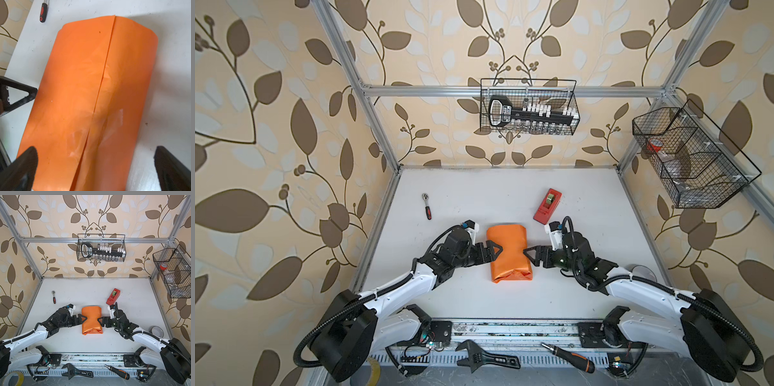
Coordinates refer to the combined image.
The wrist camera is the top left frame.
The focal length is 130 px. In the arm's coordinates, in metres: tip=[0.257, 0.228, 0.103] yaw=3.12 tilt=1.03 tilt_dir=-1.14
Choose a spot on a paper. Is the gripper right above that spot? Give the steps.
Paper: at (97, 96)
Spot straight below the gripper: (140, 147)
Offset right in the picture ≈ -0.010 m
Offset up in the picture ≈ 0.046 m
Picture right, in the arm's axes = (cos(yaw), sin(yaw)) = (cos(3.12), sin(3.12)) = (-1.000, 0.022)
Picture up, in the arm's axes = (-sin(yaw), cos(yaw)) = (-0.022, -1.000)
Move = offset right × picture right + offset up × picture up = -0.010 × (-1.000, 0.022) + 0.046 × (-0.022, -1.000) = (0.009, -0.046) m
Target = tip + move = (0.257, 0.228) + (0.009, -0.046) = (0.266, 0.182) m
Distance to move = √(0.009² + (-0.046)²) = 0.047 m
Lined up (within 0.02 m)? 0.047 ≥ 0.02, so no
